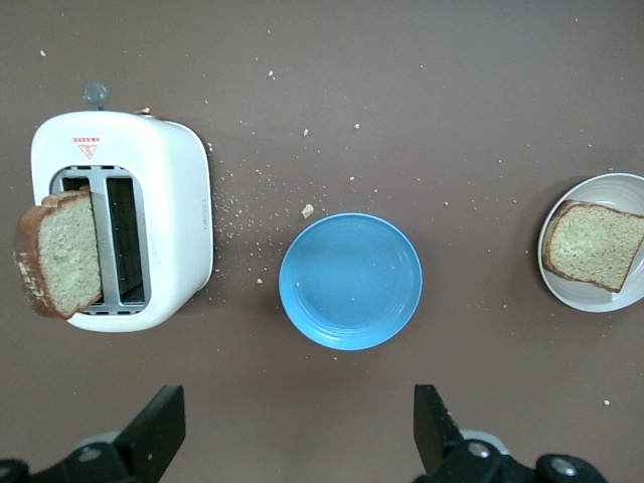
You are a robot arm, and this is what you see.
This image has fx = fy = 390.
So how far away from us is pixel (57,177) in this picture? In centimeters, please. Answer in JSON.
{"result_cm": 36.7}
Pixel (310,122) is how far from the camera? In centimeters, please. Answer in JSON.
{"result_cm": 51.6}
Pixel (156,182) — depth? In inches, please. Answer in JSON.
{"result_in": 14.6}
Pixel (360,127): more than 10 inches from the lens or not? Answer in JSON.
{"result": true}
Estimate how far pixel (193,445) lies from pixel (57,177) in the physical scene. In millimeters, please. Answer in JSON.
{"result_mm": 457}
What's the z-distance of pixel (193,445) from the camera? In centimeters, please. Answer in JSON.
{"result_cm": 61.4}
